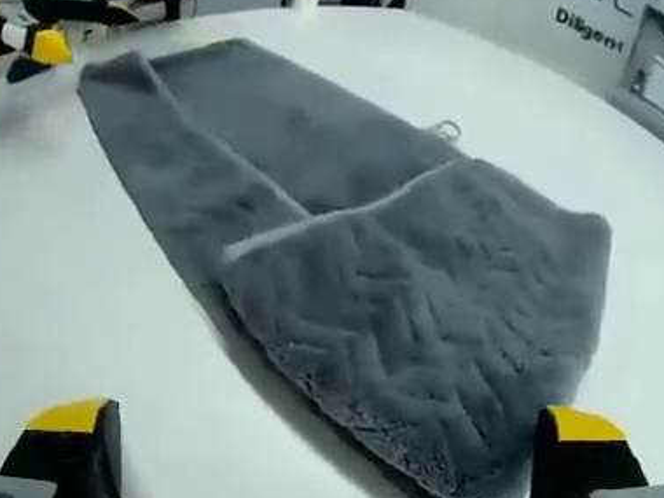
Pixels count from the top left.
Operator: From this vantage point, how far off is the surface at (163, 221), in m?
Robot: 0.211 metres, roughly.
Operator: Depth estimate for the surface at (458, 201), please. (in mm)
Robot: Around 258 millimetres.
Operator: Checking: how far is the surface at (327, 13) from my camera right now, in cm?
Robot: It's 78.4 centimetres away.
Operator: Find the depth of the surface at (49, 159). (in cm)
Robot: Approximately 24.9 centimetres.
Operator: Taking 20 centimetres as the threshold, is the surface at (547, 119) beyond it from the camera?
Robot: Yes
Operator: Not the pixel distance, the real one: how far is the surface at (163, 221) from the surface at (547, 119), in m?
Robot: Approximately 0.527 metres.
